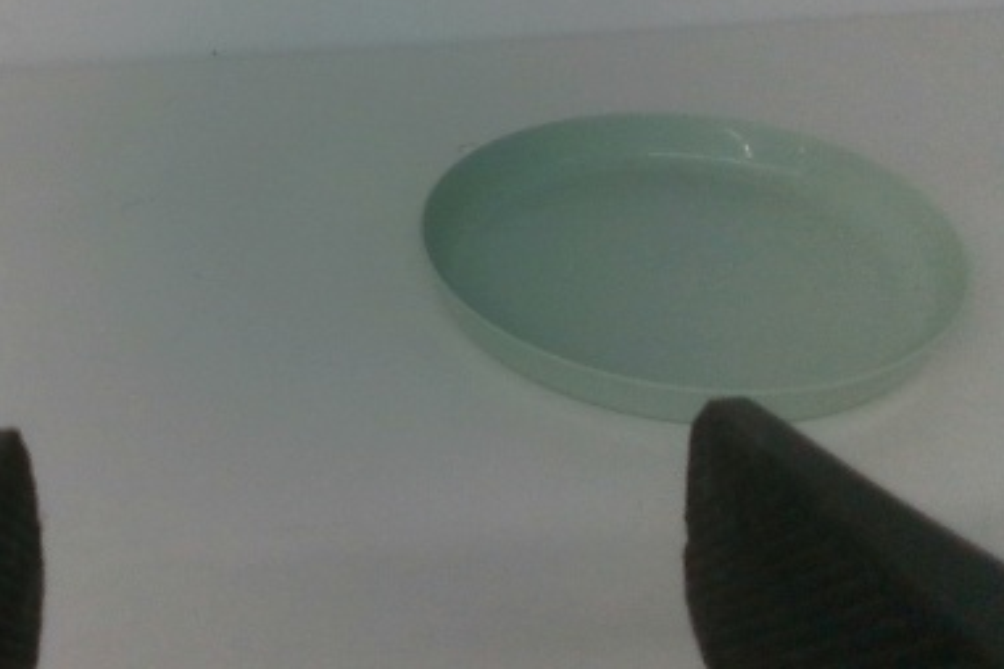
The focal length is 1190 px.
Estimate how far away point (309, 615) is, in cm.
30.5
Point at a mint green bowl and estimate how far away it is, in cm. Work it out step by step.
Pixel: (686, 259)
Edges: (433, 267), (963, 267)
Span in the image = 963 - 433 = 530 px
Real span ≈ 17.9 cm
Distance = focal length · real span / span in the image = 1190 · 17.9 / 530 = 40.2 cm
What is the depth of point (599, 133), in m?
0.50
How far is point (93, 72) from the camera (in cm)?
62.6
